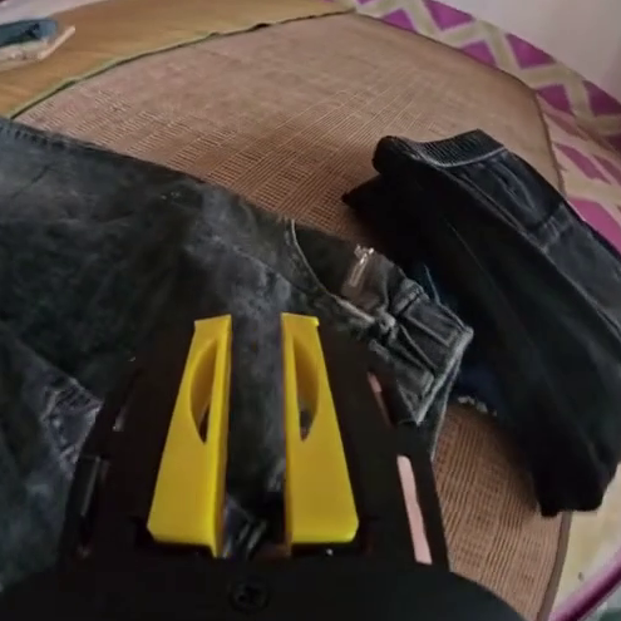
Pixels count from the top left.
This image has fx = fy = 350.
Q: I'd like the distance from the camera to the spot at pixel x=499, y=349.
A: 11.5 inches
Q: Which is farther from the spot the photo was taken from, the spot at pixel x=448, y=473 or the spot at pixel x=297, y=1?
A: the spot at pixel x=297, y=1
Q: Kindly provide the distance between the spot at pixel x=297, y=1 and the spot at pixel x=448, y=330.
A: 66.6 inches
Q: If you measured straight from the spot at pixel x=14, y=109 to the spot at pixel x=499, y=349 with a ruler, what would you get?
A: 32.2 inches
Q: How far away from the viewer does the spot at pixel x=448, y=330 sit?
A: 11.0 inches
